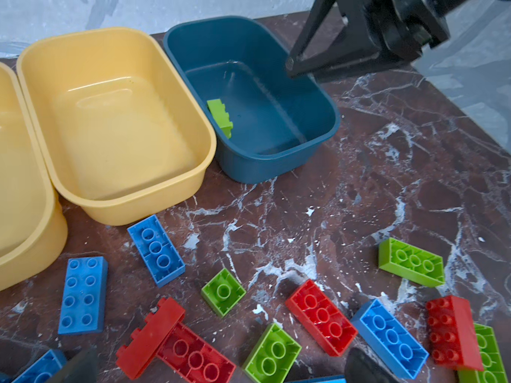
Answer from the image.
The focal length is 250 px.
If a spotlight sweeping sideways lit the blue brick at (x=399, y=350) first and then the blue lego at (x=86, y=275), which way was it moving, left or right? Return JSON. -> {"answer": "left"}
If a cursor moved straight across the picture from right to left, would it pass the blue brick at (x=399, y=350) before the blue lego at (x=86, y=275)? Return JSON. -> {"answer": "yes"}
